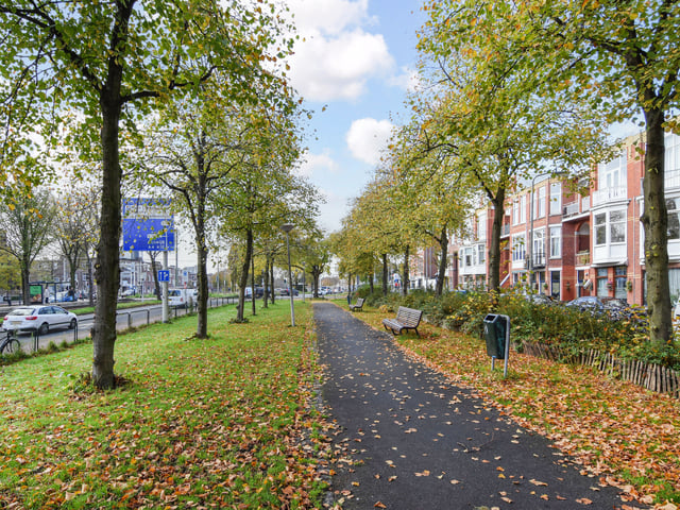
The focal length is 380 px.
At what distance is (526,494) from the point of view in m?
3.65

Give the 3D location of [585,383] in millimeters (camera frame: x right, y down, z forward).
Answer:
(4573, 2386, 7256)

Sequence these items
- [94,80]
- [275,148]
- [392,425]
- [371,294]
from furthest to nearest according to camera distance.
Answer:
[371,294] → [275,148] → [94,80] → [392,425]

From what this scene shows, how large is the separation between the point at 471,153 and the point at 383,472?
8000mm

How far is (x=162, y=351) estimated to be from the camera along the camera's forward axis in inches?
435

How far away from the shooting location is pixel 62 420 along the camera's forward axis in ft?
17.1

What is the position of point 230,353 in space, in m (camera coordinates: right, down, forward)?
(-3.11, 2.78, 10.76)

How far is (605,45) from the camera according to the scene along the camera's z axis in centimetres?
705

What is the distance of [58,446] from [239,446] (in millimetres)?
2080

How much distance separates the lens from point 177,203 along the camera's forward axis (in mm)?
13637

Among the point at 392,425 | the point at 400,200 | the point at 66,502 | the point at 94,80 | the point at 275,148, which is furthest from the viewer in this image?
the point at 400,200

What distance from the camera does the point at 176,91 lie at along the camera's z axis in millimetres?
7201

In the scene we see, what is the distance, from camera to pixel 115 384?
690 cm

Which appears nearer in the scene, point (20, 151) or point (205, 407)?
point (205, 407)

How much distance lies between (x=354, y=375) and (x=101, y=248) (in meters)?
5.63

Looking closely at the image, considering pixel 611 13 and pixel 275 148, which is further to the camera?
pixel 275 148

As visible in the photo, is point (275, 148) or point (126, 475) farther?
point (275, 148)

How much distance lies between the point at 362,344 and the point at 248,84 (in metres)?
8.78

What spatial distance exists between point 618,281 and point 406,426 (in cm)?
3004

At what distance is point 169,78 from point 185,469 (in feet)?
19.8

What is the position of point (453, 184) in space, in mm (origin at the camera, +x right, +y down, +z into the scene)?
(3993, -2496, 13670)

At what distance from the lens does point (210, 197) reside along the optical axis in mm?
13497

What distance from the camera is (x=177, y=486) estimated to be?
3718mm
